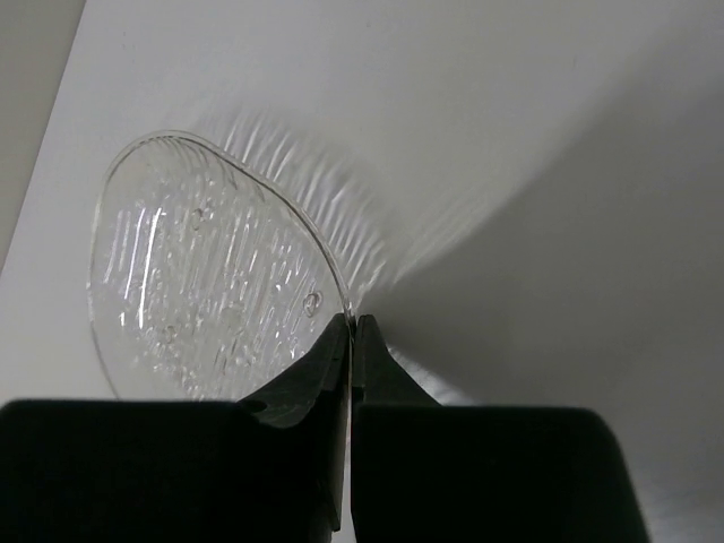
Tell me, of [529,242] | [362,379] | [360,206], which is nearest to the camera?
[362,379]

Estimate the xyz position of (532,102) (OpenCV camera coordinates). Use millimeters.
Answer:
(41, -42, 113)

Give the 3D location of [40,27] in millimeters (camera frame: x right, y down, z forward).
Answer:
(-168, -121, 222)

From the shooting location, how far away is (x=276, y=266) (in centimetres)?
16.1

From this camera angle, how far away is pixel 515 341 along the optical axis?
0.125 m

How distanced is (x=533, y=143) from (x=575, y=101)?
0.044 ft

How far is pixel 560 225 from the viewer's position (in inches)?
4.51

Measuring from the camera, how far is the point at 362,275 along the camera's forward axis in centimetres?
14.7

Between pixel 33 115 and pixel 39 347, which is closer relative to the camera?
pixel 33 115

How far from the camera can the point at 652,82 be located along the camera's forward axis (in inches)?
3.91

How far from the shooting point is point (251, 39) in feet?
0.514

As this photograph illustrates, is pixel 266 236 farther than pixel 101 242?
No

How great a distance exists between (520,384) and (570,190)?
0.180ft

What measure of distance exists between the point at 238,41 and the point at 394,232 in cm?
9.3

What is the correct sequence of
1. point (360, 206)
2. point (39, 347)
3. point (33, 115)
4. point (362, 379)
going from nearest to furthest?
1. point (362, 379)
2. point (360, 206)
3. point (33, 115)
4. point (39, 347)

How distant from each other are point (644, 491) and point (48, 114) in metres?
0.325

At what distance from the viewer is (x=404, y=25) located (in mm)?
127

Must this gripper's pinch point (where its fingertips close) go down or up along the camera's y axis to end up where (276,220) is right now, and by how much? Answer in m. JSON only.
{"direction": "up", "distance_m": 0.036}

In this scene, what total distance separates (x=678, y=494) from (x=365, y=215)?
0.112m

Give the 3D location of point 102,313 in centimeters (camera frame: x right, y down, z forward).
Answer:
(-14.6, 2.5, 23.8)

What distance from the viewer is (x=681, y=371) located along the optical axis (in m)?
0.104

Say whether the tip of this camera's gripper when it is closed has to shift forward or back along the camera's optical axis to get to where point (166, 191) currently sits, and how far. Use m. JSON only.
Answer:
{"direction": "forward", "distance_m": 0.042}

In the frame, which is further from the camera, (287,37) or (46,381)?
(46,381)

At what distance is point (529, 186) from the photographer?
11.6 cm

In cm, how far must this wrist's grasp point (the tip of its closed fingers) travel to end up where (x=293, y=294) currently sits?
2.6

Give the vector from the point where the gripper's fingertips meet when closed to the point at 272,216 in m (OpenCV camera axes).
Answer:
(-0.030, -0.038, 0.011)
